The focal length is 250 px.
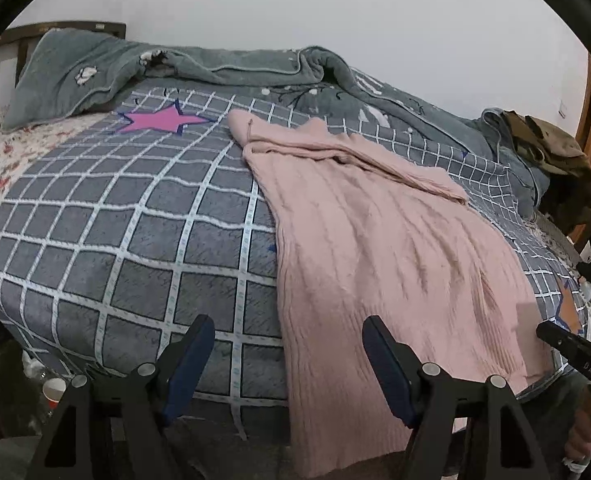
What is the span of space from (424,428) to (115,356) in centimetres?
15.1

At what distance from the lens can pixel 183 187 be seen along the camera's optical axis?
19.0 centimetres

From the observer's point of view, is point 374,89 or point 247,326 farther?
point 374,89

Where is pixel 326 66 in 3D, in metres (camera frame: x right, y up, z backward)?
(0.080, 0.434, -0.517)

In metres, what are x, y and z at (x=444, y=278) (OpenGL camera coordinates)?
(0.122, -0.030, -0.180)

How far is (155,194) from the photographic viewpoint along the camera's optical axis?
0.18 metres

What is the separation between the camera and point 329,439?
102 mm

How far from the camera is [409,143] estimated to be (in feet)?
1.78

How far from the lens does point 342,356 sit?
0.425 ft

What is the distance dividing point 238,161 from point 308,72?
429 mm

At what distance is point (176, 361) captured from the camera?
0.07 meters

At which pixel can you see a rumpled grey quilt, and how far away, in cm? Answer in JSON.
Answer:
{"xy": [219, 67], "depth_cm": 46.1}

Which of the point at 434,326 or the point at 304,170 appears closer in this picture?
the point at 434,326

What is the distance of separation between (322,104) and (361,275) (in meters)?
0.50

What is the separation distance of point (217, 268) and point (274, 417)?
0.317 feet

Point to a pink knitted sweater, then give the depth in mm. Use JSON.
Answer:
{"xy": [374, 256], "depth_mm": 175}

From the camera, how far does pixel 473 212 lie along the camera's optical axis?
1.056 feet

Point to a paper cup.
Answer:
(53, 389)

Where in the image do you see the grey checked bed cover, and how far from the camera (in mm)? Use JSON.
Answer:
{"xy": [129, 256], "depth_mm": 141}

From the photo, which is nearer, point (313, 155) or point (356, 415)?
point (356, 415)

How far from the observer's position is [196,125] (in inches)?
13.51
